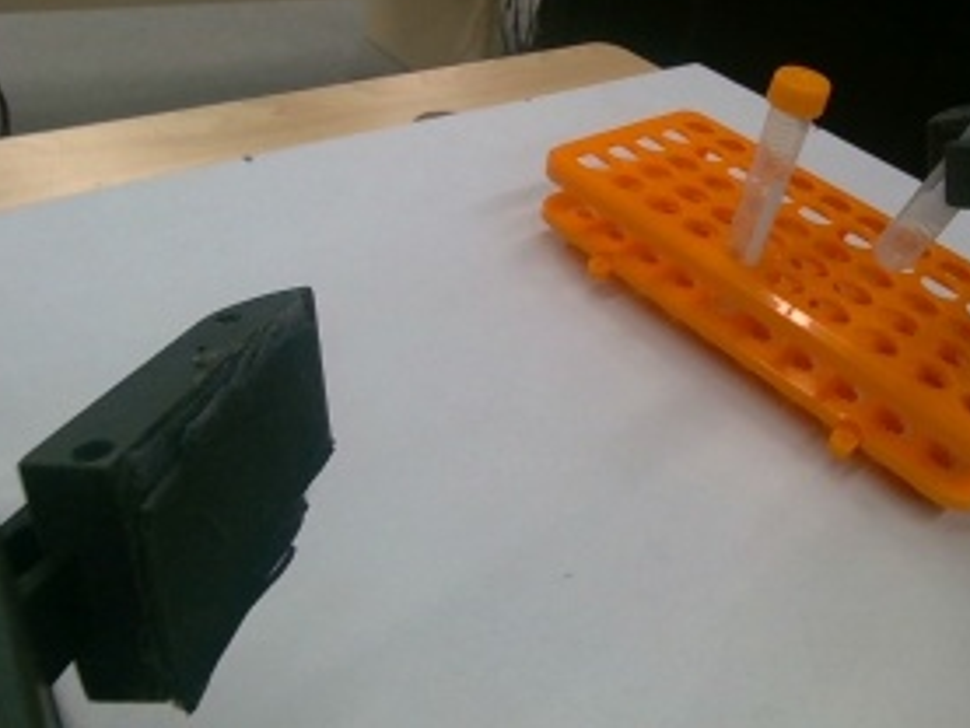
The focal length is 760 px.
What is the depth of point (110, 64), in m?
1.865
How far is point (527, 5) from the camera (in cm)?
189.7
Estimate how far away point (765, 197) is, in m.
0.302
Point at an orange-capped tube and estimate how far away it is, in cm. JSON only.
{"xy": [800, 89], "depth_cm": 27.3}
